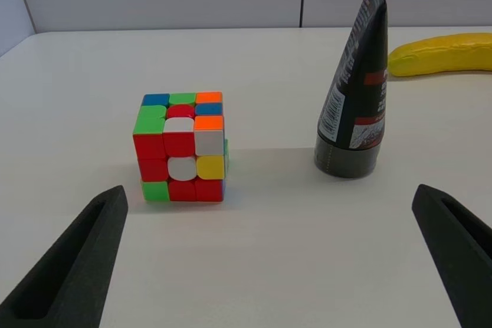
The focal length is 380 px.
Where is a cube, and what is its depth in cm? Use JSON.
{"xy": [179, 128], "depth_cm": 23.3}
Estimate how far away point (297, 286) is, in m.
0.211
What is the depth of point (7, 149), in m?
0.324
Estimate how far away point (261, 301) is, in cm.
20.5
